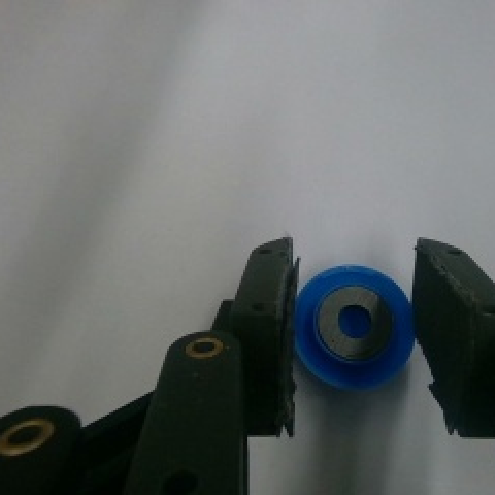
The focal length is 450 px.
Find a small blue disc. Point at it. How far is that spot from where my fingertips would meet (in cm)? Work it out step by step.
Where the fingertips would meet: at (353, 277), depth ≈ 11.4 cm
Small blue disc: at (353, 312), depth ≈ 9.1 cm
Ahead = object depth - fingertip depth = 9.1 - 11.4 = -2.3 cm
Right of the fingertips ≈ -0.2 cm
Down from the fingertips ≈ 0.6 cm
Distance = √(ahead² + right² + down²) = √((-2.3)² + (-0.2)² + 0.6²) = 2.4 cm
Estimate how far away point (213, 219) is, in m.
0.130
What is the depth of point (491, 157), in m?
0.143
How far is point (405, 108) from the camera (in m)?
0.149
